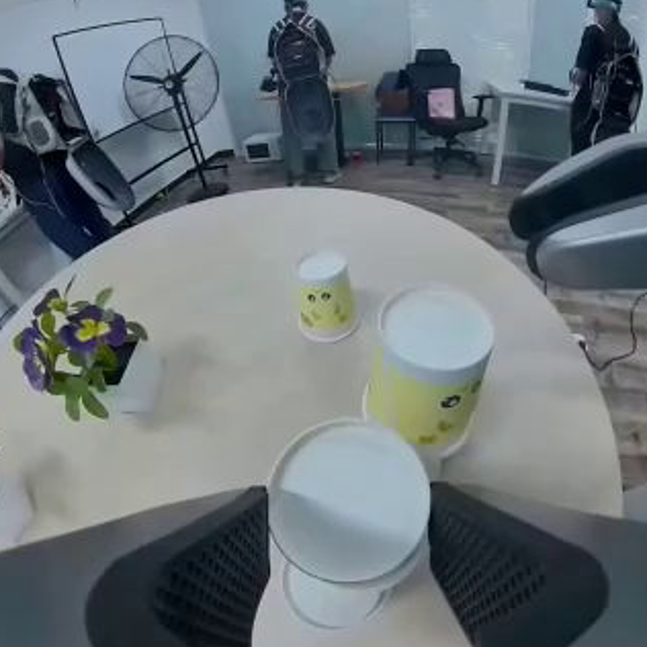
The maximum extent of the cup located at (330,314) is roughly 9.6 cm.
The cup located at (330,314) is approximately 5.4 cm in width.
